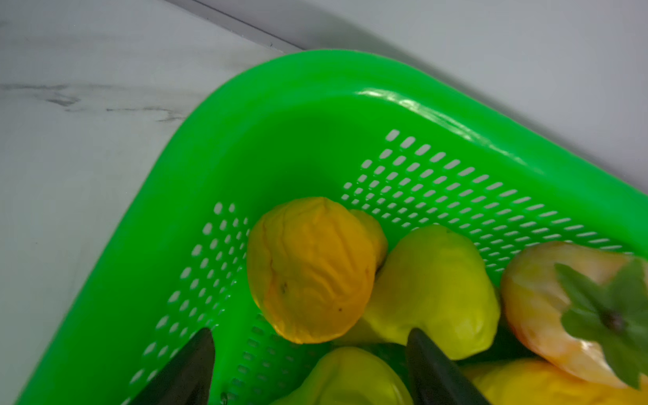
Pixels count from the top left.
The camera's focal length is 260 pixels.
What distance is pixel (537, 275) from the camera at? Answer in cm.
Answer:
approx. 12.2cm
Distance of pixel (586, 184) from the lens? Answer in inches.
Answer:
approx. 4.6in
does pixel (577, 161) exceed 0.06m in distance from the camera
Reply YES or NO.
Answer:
YES
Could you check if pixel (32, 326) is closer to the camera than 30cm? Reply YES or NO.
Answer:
YES
